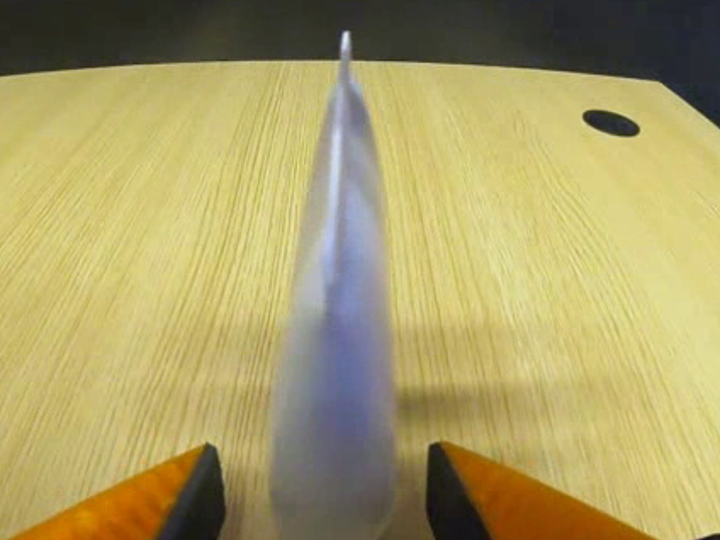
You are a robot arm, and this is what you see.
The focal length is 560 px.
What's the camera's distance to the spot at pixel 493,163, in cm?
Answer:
I'd estimate 36.9 cm.
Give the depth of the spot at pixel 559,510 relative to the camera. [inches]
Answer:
Depth: 4.4 in.
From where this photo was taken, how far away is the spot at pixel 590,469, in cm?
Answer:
The depth is 19.4 cm.
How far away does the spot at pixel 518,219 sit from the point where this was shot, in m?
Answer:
Roughly 0.319 m from the viewpoint.
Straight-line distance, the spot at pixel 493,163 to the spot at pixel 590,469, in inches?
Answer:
The distance is about 9.8 in.
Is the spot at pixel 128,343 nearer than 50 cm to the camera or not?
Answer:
yes
